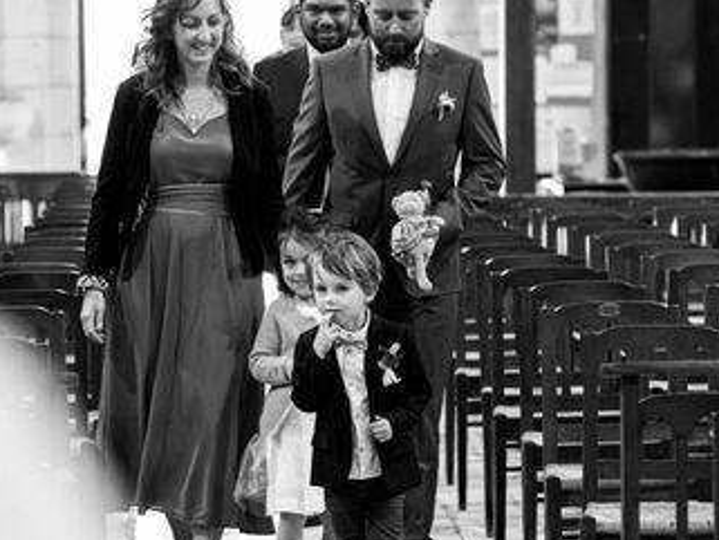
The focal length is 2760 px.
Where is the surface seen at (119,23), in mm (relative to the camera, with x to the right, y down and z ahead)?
(-2325, -2392, 26714)

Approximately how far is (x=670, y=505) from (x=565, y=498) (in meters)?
0.40

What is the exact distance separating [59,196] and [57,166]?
8.18m

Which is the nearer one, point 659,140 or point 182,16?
point 182,16

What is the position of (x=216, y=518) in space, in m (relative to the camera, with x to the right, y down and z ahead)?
(-0.43, 0.74, 8.26)

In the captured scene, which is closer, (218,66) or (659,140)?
(218,66)

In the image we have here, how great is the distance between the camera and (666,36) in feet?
83.1

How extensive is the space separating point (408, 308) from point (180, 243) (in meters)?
0.73

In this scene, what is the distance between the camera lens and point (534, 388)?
9.68 m

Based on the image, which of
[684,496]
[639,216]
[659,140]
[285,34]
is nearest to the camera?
[684,496]

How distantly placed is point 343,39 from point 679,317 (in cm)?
158

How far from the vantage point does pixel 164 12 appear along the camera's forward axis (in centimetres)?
827

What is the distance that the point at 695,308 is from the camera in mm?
15406

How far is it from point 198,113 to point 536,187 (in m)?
13.4

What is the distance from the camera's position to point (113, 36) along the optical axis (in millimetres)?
26759

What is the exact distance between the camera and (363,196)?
8614mm

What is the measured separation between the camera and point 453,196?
8.73 meters

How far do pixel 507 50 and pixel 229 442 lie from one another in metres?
12.7

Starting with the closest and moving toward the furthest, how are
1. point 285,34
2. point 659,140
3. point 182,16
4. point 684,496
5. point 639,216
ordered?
point 684,496
point 182,16
point 285,34
point 639,216
point 659,140

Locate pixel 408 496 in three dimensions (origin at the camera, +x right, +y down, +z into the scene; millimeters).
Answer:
(154, 709, 8673)

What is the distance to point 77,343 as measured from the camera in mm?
9708

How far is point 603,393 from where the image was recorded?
981 cm
